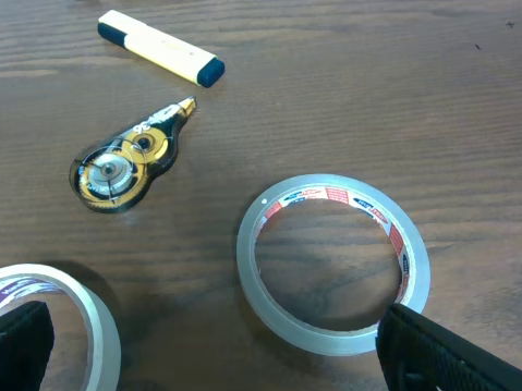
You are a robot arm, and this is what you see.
Input: If you packed items into a bag while scanning the picture left to right, would the tape roll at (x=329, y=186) go in after the yellow-black correction tape dispenser?
(A) no (B) yes
Output: B
Input: A hand sweeping in sideways from the right side of the frame would come level with which one first, the tape roll or the yellow-black correction tape dispenser?
(A) the yellow-black correction tape dispenser (B) the tape roll
Output: B
